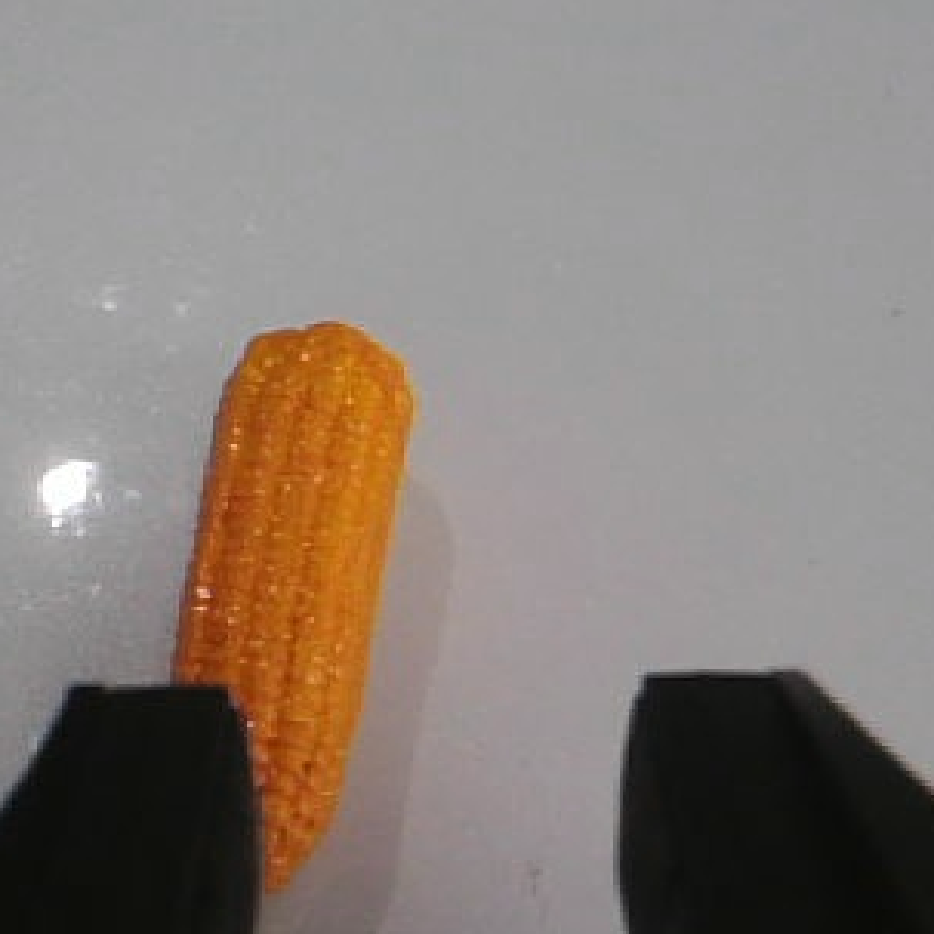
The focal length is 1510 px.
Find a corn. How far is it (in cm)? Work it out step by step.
Position in the image: (312, 423)
Opposite edges: (185, 585), (374, 619)
Size in the image = sqrt((374 - 185)**2 + (619 - 585)**2) = 192 px
Actual size ~ 4.2 cm
Depth = focal length * actual size / size in the image = 1510 * 4.2 / 192 = 33.0 cm
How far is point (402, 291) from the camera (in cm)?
42.4
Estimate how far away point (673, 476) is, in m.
0.390
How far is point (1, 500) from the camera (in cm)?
38.3
